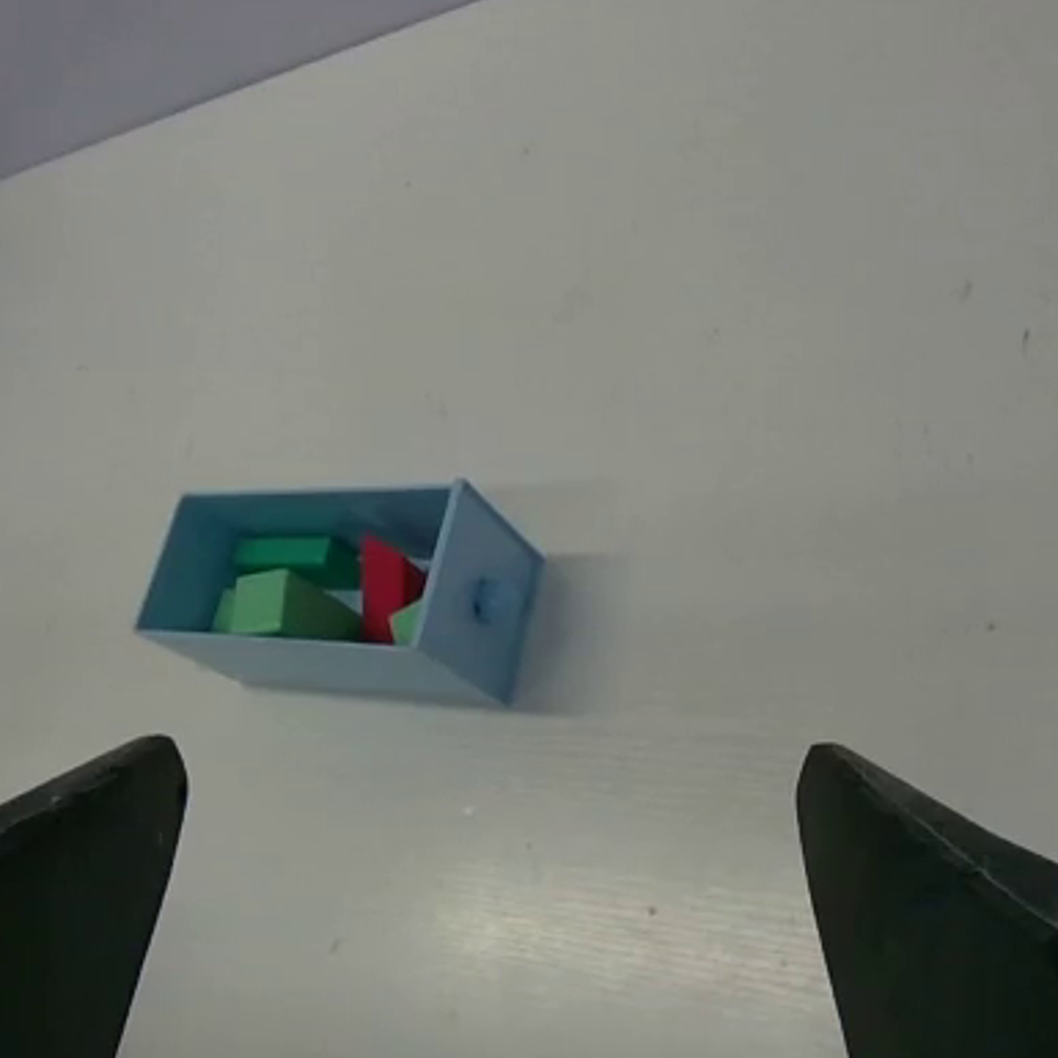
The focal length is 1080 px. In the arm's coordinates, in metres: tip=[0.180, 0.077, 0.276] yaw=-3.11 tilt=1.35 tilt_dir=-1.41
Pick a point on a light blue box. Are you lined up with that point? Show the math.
Light blue box: pixel (463, 660)
Going straight down, the gripper lands at: (893, 988)
Offset right in the image ≈ -0.142 m
Offset up in the image ≈ 0.128 m
Image right, in the arm's axes = (cos(yaw), sin(yaw)) = (cos(-3.11), sin(-3.11)) = (-1.000, -0.032)
Image up, in the arm's axes = (-sin(yaw), cos(yaw)) = (0.032, -1.000)
Move = offset right × image right + offset up × image up = -0.142 × (-1.000, -0.032) + 0.128 × (0.032, -1.000) = (0.146, -0.123) m
New position = tip + move = (0.180, 0.077) + (0.146, -0.123) = (0.326, -0.046) m
Length of the move = √(0.146² + (-0.123)²) = 0.191 m
Lined up (within 0.02 m)? 0.191 ≥ 0.02, so no
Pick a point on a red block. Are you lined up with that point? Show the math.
Red block: pixel (388, 578)
Going straight down, the gripper lands at: (893, 988)
Offset right in the image ≈ -0.185 m
Offset up in the image ≈ 0.178 m
Image right, in the arm's axes = (cos(yaw), sin(yaw)) = (cos(-3.11), sin(-3.11)) = (-1.000, -0.032)
Image up, in the arm's axes = (-sin(yaw), cos(yaw)) = (0.032, -1.000)
Move = offset right × image right + offset up × image up = -0.185 × (-1.000, -0.032) + 0.178 × (0.032, -1.000) = (0.191, -0.172) m
New position = tip + move = (0.180, 0.077) + (0.191, -0.172) = (0.371, -0.095) m
Length of the move = √(0.191² + (-0.172)²) = 0.257 m
Lined up (within 0.02 m)? 0.257 ≥ 0.02, so no
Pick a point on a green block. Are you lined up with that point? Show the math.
Green block: pixel (287, 605)
Going straight down, the gripper lands at: (893, 988)
Offset right in the image ≈ -0.222 m
Offset up in the image ≈ 0.163 m
Image right, in the arm's axes = (cos(yaw), sin(yaw)) = (cos(-3.11), sin(-3.11)) = (-1.000, -0.032)
Image up, in the arm's axes = (-sin(yaw), cos(yaw)) = (0.032, -1.000)
Move = offset right × image right + offset up × image up = -0.222 × (-1.000, -0.032) + 0.163 × (0.032, -1.000) = (0.227, -0.156) m
New position = tip + move = (0.180, 0.077) + (0.227, -0.156) = (0.407, -0.079) m
Length of the move = √(0.227² + (-0.156)²) = 0.275 m
Lined up (within 0.02 m)? 0.275 ≥ 0.02, so no
